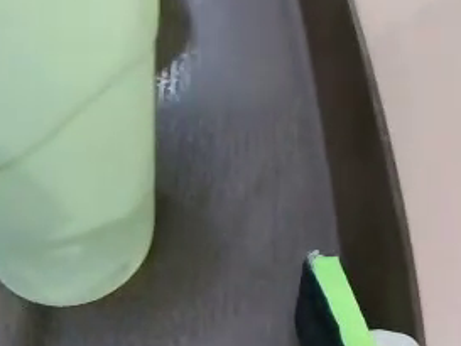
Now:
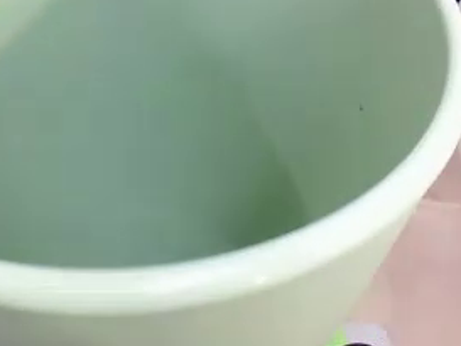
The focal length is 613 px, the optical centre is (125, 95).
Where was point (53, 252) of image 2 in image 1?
out of view
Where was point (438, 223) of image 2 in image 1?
out of view
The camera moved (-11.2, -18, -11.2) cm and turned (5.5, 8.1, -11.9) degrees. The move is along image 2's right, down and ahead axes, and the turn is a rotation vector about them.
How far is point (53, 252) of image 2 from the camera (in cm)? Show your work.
Match in image 1: out of view, so can't triangulate
Depth ≈ 14.7 cm
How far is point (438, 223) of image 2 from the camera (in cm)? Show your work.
Match in image 1: out of view, so can't triangulate
Depth ≈ 49.9 cm
